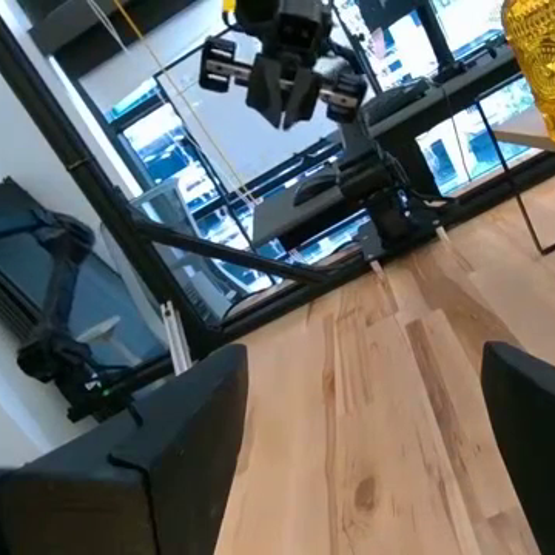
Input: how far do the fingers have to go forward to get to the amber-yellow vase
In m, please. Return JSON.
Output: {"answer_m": 0.252}
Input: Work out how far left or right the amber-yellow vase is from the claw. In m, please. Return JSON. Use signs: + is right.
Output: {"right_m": 0.136}
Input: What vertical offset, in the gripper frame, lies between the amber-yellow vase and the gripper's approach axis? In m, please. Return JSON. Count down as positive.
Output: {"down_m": -0.093}
